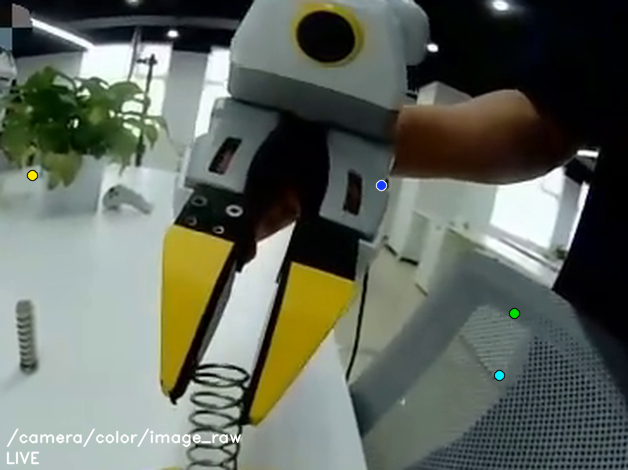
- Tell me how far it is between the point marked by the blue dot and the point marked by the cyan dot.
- about 18.4 centimetres
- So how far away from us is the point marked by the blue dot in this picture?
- about 14.9 centimetres
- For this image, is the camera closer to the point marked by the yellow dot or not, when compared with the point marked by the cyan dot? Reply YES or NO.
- NO
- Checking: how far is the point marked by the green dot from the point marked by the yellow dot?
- about 145.9 centimetres
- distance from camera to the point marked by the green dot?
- about 24.9 centimetres
